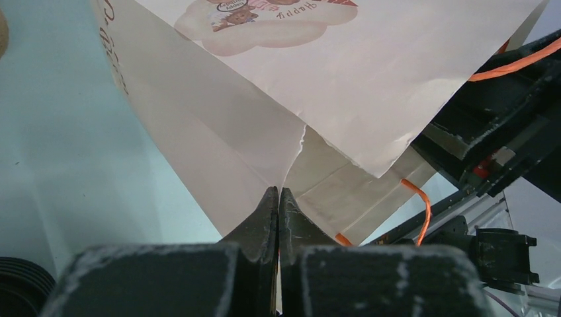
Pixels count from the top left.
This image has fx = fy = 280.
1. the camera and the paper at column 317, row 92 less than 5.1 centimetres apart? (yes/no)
no
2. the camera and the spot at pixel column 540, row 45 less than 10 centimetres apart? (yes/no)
no
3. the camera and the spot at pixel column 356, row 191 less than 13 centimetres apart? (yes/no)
no
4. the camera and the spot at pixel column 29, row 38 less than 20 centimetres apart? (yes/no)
no
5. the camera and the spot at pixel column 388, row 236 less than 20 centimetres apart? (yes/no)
no
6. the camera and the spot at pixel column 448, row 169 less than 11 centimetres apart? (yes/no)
no
